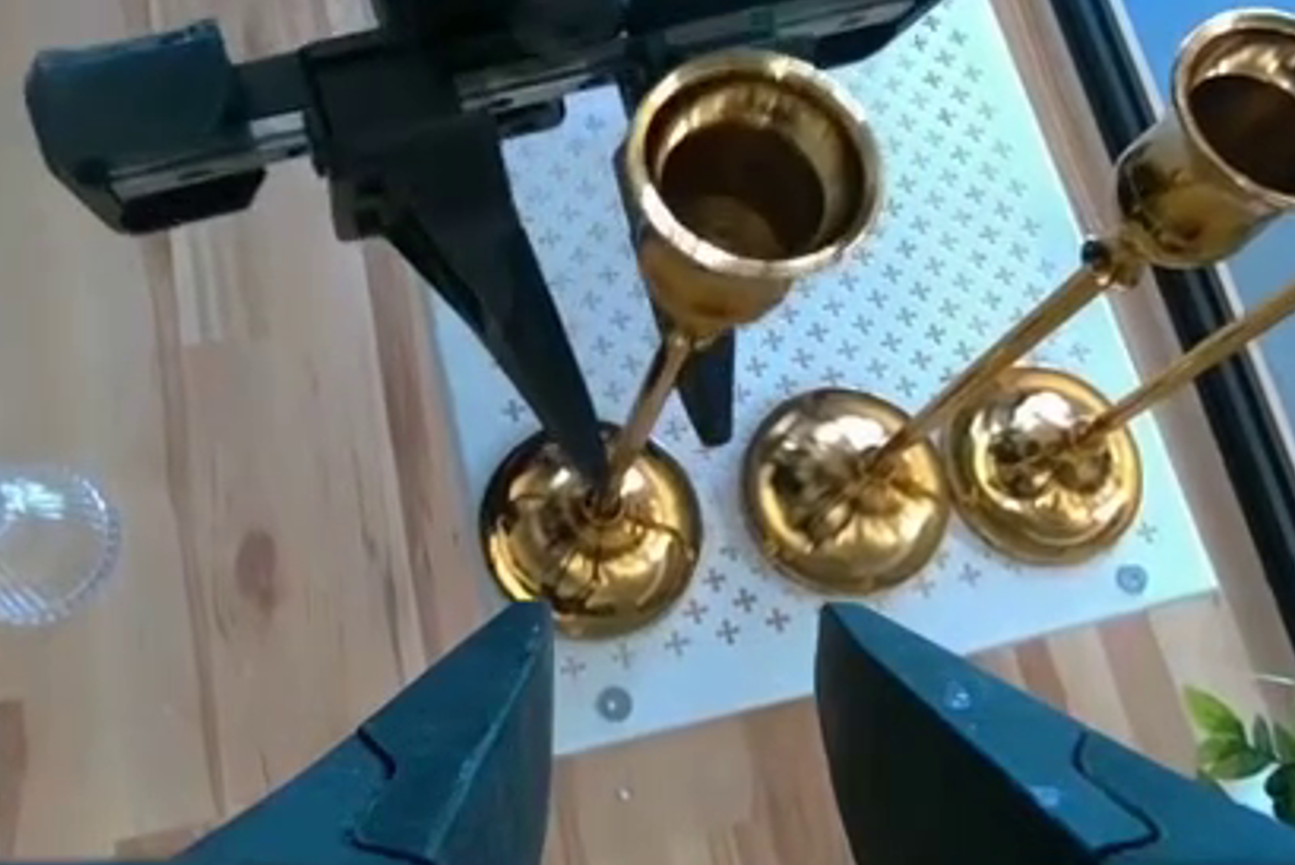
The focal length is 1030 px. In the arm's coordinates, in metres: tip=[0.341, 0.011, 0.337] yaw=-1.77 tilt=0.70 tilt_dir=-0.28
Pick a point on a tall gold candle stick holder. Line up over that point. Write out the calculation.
Tall gold candle stick holder: at (593, 527)
Where the gripper would land: (574, 775)
Offset right in the picture ≈ -0.002 m
Offset up in the picture ≈ 0.062 m
Picture right, in the arm's axes = (cos(yaw), sin(yaw)) = (cos(-1.77), sin(-1.77)) = (-0.198, -0.980)
Picture up, in the arm's axes = (-sin(yaw), cos(yaw)) = (0.980, -0.198)
Move = offset right × picture right + offset up × picture up = -0.002 × (-0.198, -0.980) + 0.062 × (0.980, -0.198) = (0.061, -0.010) m
Target = tip + move = (0.341, 0.011) + (0.061, -0.010) = (0.402, 0.001) m
Length of the move = √(0.061² + (-0.010)²) = 0.062 m
Already lined up (within 0.02 m)? 0.062 ≥ 0.02, so no
